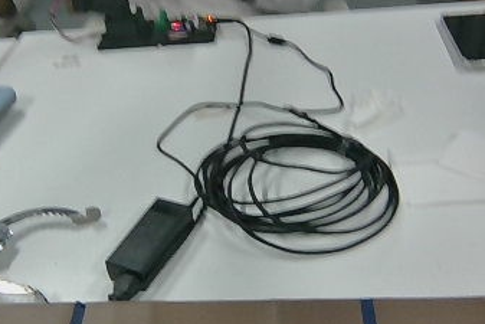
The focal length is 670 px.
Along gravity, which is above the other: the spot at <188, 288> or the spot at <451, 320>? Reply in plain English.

It's the spot at <451, 320>.

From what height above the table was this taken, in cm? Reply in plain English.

The camera is at 50.8 centimetres.

